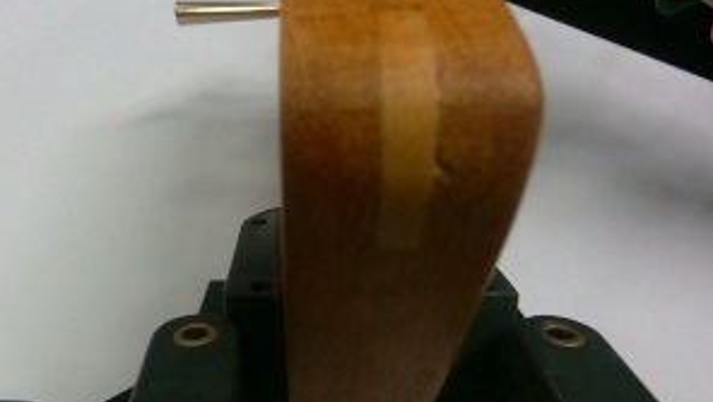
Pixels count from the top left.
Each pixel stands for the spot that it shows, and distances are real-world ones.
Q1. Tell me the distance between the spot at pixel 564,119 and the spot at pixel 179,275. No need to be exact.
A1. Roughly 21 centimeters in a straight line.

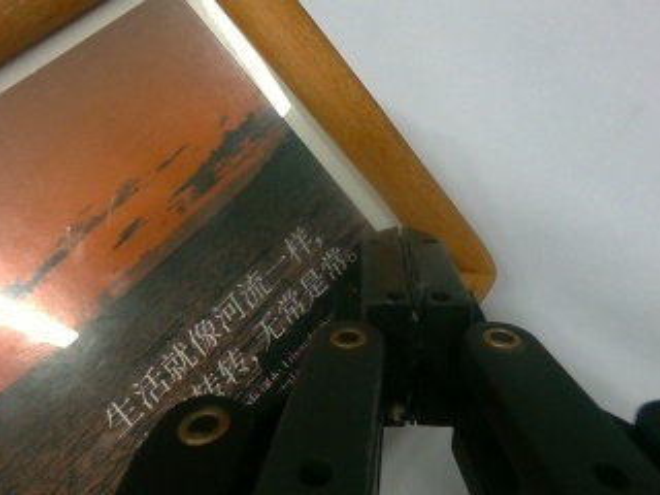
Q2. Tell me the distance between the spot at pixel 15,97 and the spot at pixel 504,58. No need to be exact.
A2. Roughly 16 centimeters in a straight line.

